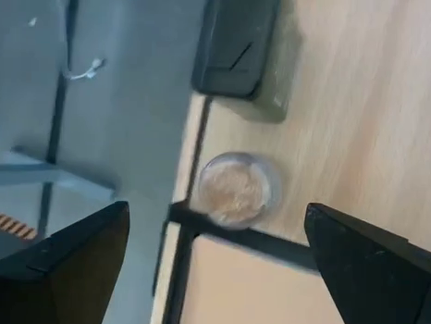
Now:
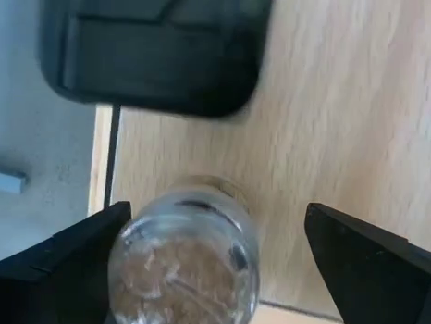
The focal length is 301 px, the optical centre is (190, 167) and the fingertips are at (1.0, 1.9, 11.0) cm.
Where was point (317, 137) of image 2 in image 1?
[327, 135]
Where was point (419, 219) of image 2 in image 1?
[397, 190]
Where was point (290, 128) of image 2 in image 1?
[310, 128]
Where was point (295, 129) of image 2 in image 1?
[313, 129]
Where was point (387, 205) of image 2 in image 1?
[374, 181]
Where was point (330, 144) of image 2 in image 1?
[335, 140]
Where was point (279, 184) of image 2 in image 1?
[301, 165]
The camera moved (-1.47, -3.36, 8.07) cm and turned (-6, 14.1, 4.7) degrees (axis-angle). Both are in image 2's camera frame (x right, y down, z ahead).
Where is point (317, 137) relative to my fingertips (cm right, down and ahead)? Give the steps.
Same point in image 1: (327, 135)
Lens distortion: small
With the camera's turn undone = (327, 135) rotated by (6, -14.1, -4.7) degrees = (243, 99)
Parallax in x = 243 - 317 = -74 px
Pixels from centre = 243 - 190 = 53 px
Depth = (focal length * move right - pixels from centre * move ahead) / parallax = (301 * (-1.47) - 53 * 8.07) / (-74) = (-442.47 - 427.71) / (-74) = -870.18 / (-74) = 11.8 cm
Right of the camera = (x - centre x) * depth / focal length = (317 - 190) * 11.8 / 301 = 5.0 cm
Down from the camera = (y - centre y) * depth / focal length = (137 - 167) * 11.8 / 301 = -1.2 cm
Offset = (right, down, depth) - fingertips = (5.0, -1.2, 11.8) - (1.0, 1.9, 11.0) = (4.0, -3.1, 0.8) cm
Would closing now pinch that exact spot? no
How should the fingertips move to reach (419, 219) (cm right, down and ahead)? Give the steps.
Same point in image 1: (397, 190)
Lens distortion: small
With the camera's turn undone = (397, 190) rotated by (6, -14.1, -4.7) degrees = (302, 145)
Parallax in x = 302 - 419 = -117 px
Pixels from centre = 302 - 190 = 112 px
Depth = (focal length * move right - pixels from centre * move ahead) / parallax = (301 * (-1.47) - 112 * 8.07) / (-117) = (-442.47 - 903.84) / (-117) = -1346.31 / (-117) = 11.5 cm
Right of the camera ≈ 8.9 cm
Down from the camera ≈ 2.0 cm
Offset = (right, down, depth) - fingertips = (8.9, 2.0, 11.5) - (1.0, 1.9, 11.0) = (7.9, 0.1, 0.5) cm
Would closing now pinch that exact spot? no
